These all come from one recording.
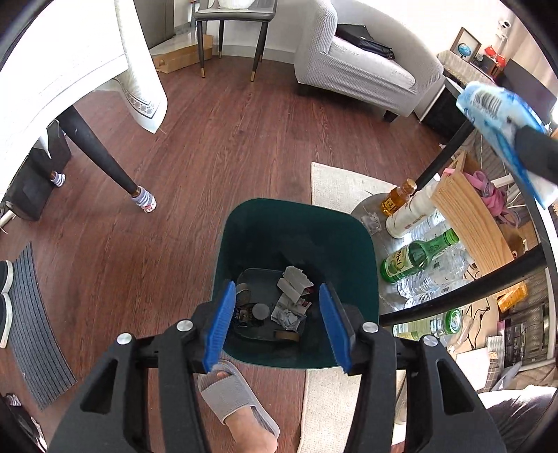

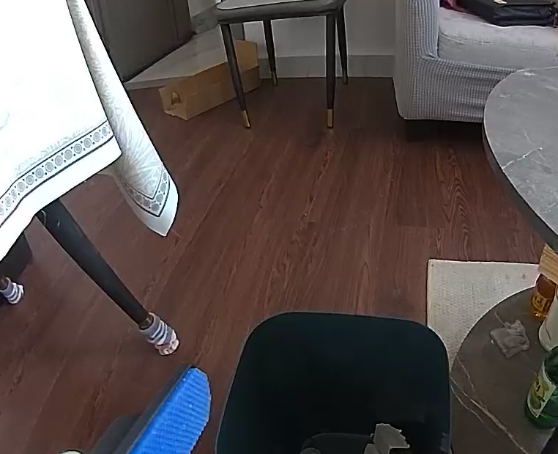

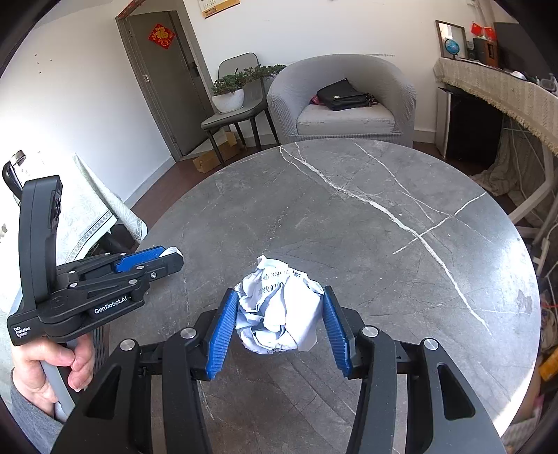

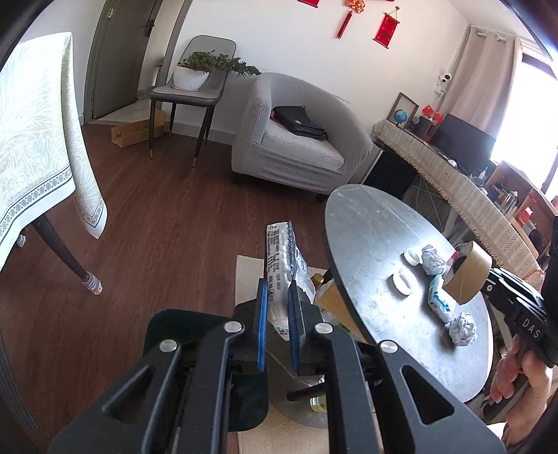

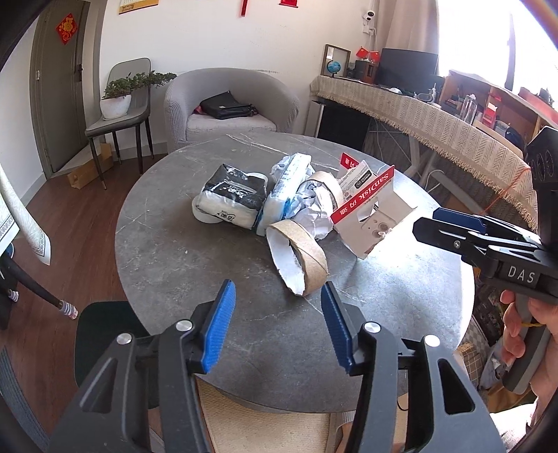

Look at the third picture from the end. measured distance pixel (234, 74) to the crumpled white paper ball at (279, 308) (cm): 145.2
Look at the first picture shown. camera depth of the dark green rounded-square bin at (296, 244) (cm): 41.6
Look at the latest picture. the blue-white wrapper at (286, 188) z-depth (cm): 16.0
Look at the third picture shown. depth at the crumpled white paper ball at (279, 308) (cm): 9.8
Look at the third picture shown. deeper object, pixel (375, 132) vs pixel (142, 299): pixel (375, 132)
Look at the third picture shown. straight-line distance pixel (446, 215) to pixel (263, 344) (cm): 20.8
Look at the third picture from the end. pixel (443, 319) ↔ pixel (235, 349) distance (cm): 15.3
